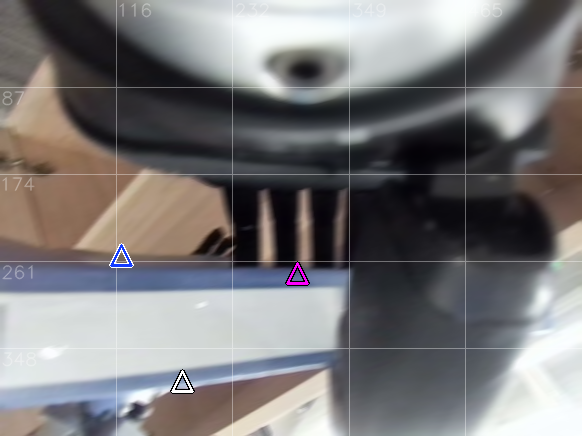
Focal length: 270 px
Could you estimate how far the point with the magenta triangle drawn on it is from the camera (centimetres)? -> 7.0 cm
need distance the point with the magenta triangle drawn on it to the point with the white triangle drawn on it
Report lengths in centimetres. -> 5.4 cm
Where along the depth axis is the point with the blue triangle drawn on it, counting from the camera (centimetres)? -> 8.0 cm
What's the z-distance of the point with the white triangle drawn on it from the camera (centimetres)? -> 8.6 cm
